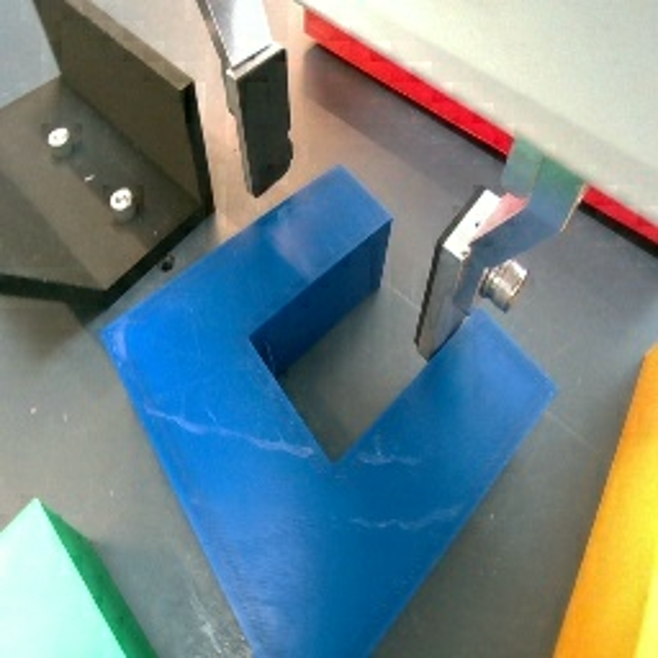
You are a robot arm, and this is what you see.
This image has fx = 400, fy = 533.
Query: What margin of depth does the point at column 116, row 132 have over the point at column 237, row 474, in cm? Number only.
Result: 9.4
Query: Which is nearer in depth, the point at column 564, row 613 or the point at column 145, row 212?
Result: point at column 564, row 613
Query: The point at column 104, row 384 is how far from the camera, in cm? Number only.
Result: 14.8
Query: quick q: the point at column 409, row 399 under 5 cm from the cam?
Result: no
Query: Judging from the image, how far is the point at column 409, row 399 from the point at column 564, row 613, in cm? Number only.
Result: 6.8
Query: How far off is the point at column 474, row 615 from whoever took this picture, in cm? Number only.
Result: 11.9
